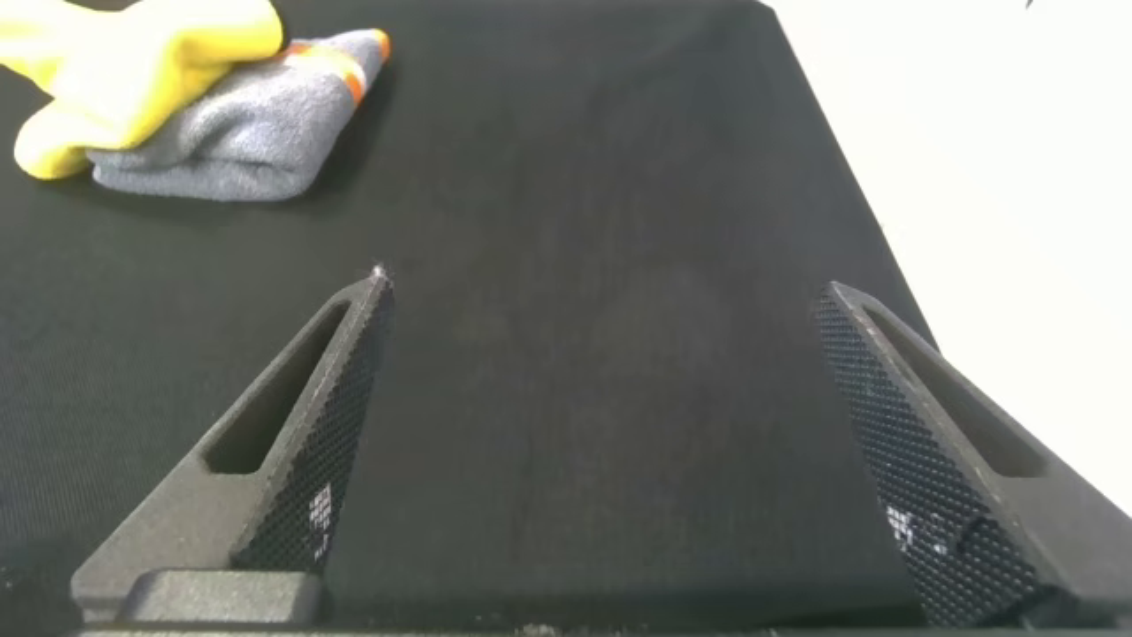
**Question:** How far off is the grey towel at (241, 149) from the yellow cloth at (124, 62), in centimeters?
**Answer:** approx. 8.6 cm

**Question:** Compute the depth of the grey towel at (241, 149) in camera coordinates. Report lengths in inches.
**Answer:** approx. 14.9 in

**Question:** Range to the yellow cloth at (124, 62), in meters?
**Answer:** approx. 0.363 m

